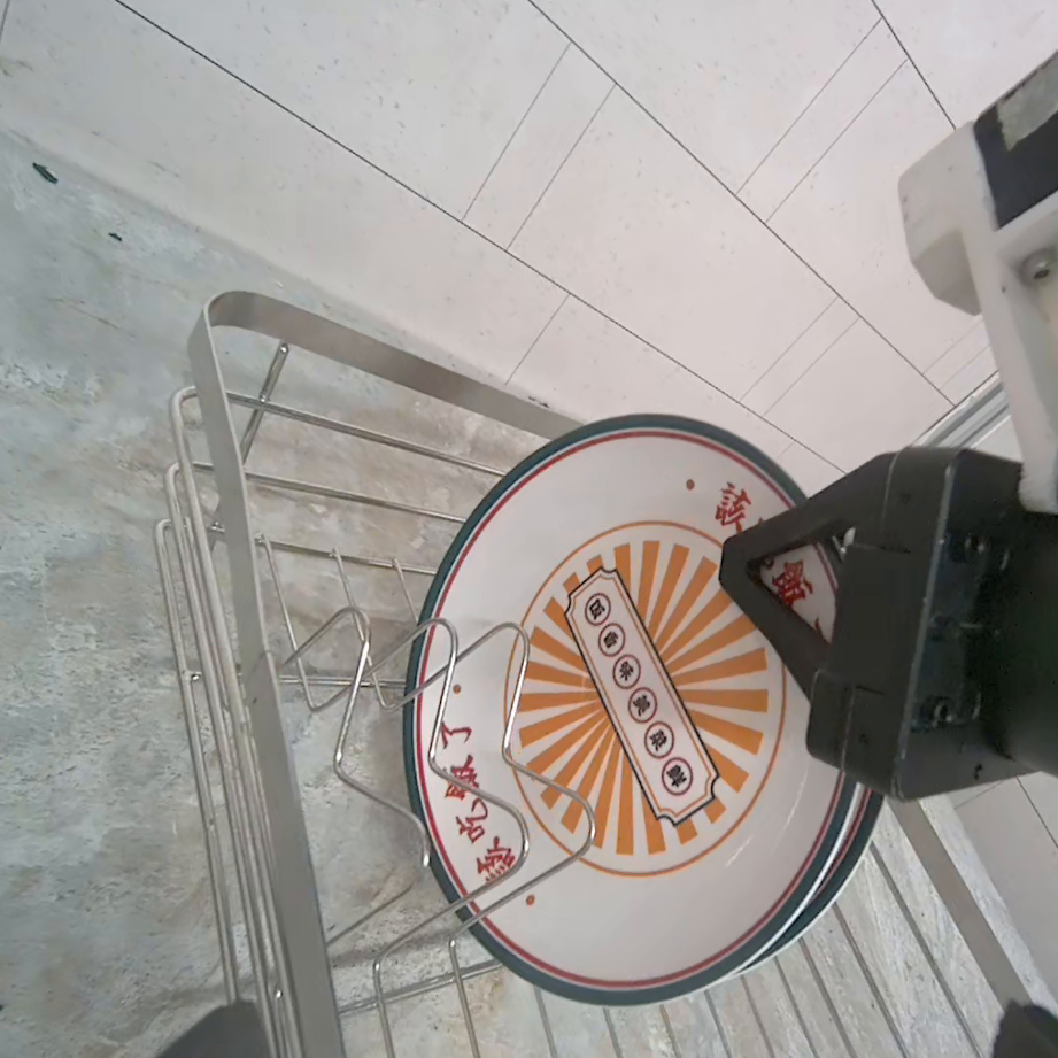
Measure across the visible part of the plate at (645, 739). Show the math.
Actual size ≈ 18.8 cm
Edge pixels: (561, 438), (679, 994)
Size in the image = √((679 − 561)² + (994 − 438)²) = 568 px
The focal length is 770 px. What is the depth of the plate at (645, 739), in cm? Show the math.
Distance = focal length × actual size ÷ size in the image = 770 × 18.8 ÷ 568 = 25.5 cm
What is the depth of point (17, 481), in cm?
26.4
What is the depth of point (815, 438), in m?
0.77
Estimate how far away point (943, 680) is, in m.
0.18
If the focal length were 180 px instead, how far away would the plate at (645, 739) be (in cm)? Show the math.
Distance = focal length × actual size ÷ size in the image = 180 × 18.8 ÷ 568 = 6.0 cm
